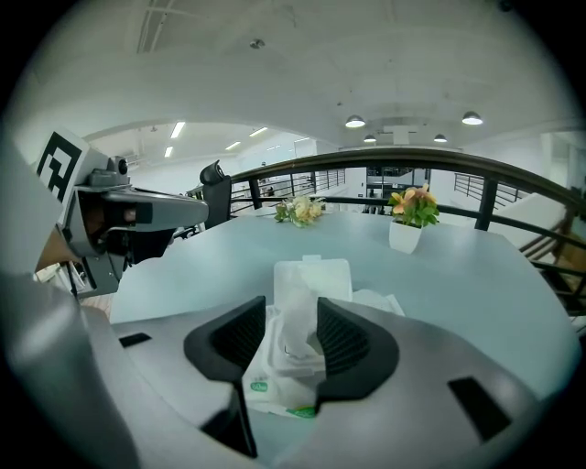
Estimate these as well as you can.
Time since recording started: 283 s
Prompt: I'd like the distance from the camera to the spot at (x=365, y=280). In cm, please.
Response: About 20.8cm.

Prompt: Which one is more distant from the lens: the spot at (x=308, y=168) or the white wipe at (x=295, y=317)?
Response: The spot at (x=308, y=168) is further.

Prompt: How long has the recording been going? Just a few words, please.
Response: 283 seconds

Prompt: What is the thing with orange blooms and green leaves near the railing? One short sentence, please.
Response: It is a potted plant with flowers.

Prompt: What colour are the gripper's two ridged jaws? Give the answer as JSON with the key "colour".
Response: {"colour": "black"}

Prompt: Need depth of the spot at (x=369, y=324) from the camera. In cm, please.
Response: 6.1cm or so.

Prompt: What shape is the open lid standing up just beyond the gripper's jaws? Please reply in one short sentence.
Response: It is a rectangle with rounded corners.

